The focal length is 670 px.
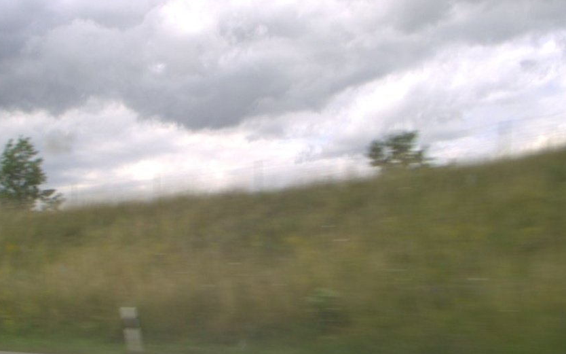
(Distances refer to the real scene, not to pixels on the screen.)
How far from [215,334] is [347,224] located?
252 inches

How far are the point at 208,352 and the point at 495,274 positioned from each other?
7.20 meters

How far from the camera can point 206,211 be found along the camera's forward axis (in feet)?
87.2

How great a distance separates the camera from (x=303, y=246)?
20049mm

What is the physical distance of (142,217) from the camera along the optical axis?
28295 mm

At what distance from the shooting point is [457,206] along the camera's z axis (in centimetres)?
2104

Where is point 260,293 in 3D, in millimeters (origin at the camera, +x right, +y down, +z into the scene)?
(-610, 2952, 17571)

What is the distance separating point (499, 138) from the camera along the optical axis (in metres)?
24.4

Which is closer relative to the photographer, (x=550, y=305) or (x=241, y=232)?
(x=550, y=305)

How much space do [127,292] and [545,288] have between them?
11.5 meters

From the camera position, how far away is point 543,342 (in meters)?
13.5

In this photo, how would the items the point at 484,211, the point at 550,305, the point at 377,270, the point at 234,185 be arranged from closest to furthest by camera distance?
1. the point at 550,305
2. the point at 377,270
3. the point at 484,211
4. the point at 234,185

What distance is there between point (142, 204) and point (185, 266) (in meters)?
8.73

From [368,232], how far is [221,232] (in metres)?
5.41

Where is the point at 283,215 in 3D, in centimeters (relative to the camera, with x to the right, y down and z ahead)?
(-2, 130, 2384)

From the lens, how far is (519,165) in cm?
2331

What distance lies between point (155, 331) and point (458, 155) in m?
12.8

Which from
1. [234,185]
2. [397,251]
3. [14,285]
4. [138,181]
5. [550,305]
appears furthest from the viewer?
[138,181]

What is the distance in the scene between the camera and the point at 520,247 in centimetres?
1784

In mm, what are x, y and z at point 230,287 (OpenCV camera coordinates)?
(-1435, 2870, 18017)

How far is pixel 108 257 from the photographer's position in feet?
75.2

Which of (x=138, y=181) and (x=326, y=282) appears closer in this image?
(x=326, y=282)

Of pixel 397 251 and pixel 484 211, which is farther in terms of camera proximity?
pixel 484 211
